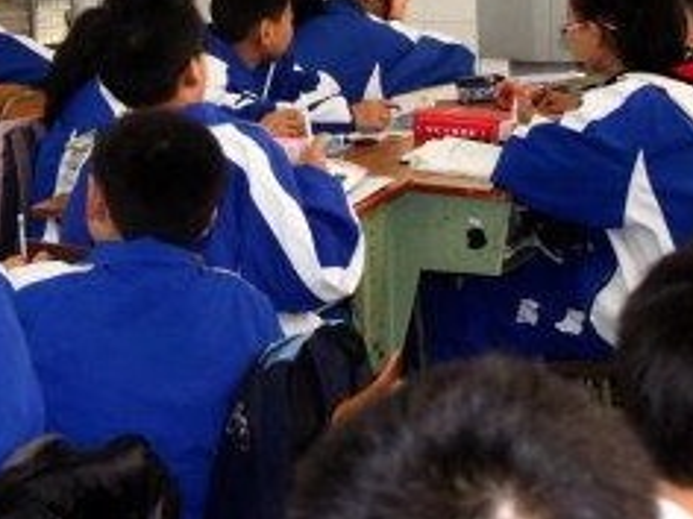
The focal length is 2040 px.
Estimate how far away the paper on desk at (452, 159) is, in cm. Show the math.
Endpoints: (403, 155), (495, 168)
Actual size: about 18.2 cm
Size in pixels = sqrt((495 - 403)^2 + (168 - 155)^2) = 93 px
Distance from the camera = focal length * actual size / size in pixels = 2040 * 18.2 / 93 = 399.2 cm
